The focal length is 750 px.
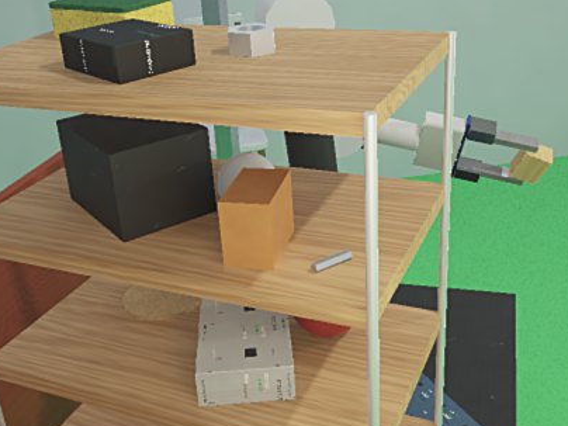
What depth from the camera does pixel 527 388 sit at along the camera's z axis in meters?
2.090

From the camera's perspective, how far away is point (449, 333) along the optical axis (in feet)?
4.221

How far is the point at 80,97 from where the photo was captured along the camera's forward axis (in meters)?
0.560

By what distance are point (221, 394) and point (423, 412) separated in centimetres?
50.5

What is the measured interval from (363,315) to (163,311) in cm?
33.7

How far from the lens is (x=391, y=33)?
675 mm

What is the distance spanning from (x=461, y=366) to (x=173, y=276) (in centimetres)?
73.9

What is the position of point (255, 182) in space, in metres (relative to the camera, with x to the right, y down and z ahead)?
(-0.024, -0.025, 0.612)

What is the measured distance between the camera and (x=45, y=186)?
783 millimetres

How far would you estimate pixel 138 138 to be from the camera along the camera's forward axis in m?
0.649

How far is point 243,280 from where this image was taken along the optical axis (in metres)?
0.584

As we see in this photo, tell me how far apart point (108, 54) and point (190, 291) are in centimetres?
19.6

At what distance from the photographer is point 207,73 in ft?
1.915

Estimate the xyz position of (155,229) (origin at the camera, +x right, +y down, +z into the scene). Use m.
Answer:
(-0.116, 0.015, 0.668)

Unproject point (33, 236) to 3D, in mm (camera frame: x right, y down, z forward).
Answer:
(-228, 22, 675)

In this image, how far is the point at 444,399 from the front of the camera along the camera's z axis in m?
1.109
